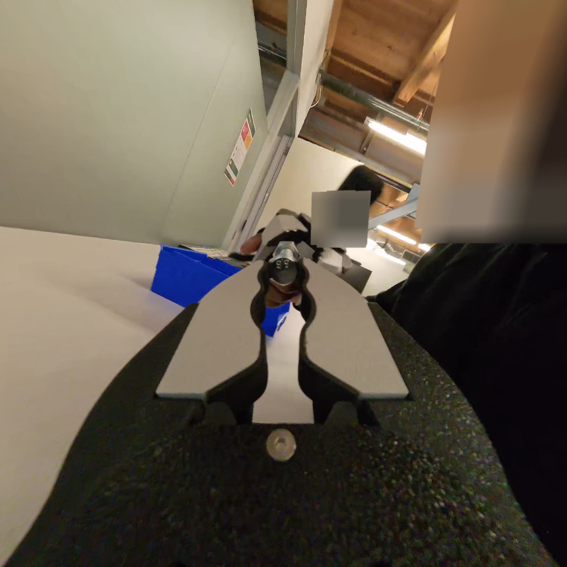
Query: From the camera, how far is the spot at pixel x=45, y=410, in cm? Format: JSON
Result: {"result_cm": 17.9}
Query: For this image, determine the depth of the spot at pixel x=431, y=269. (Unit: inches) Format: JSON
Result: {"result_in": 14.2}
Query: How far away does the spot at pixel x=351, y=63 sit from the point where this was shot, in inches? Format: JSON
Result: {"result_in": 115.1}
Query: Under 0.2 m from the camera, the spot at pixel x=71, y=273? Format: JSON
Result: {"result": false}
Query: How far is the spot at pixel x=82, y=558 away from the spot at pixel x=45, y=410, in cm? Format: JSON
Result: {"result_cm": 21.3}
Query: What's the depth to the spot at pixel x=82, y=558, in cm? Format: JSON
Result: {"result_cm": 3.6}
